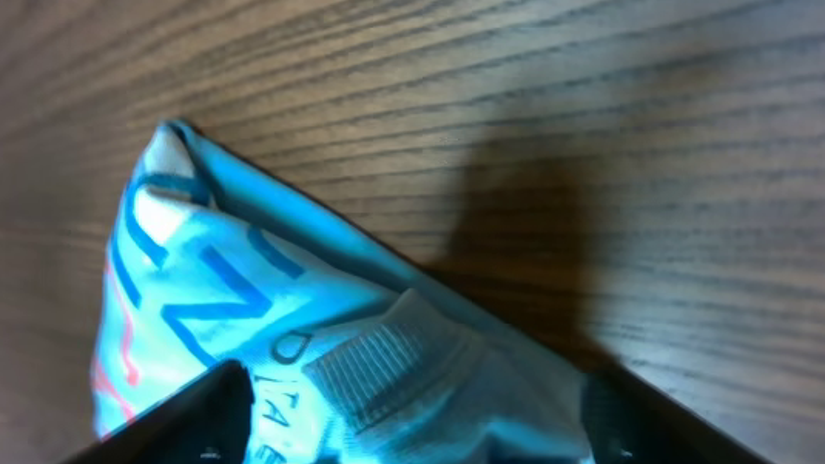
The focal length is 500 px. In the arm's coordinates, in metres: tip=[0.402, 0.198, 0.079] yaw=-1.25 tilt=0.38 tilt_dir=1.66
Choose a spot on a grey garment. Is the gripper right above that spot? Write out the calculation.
Grey garment: pixel (447, 413)
Where the gripper would land: (512, 228)
Offset right in the image ≈ -0.002 m
Offset up in the image ≈ -0.032 m
Image right, in the arm's axes = (cos(yaw), sin(yaw)) = (cos(-1.25), sin(-1.25)) = (0.315, -0.949)
Image up, in the arm's axes = (-sin(yaw), cos(yaw)) = (0.949, 0.315)
Move = offset right * image right + offset up * image up = -0.002 * (0.315, -0.949) + (-0.032) * (0.949, 0.315) = (-0.031, -0.008) m
New position = tip + move = (0.402, 0.198) + (-0.031, -0.008) = (0.371, 0.190) m
Distance to move = sqrt((-0.031)^2 + (-0.008)^2) = 0.032 m
Lined up (within 0.02 m)? 0.032 >= 0.02, so no
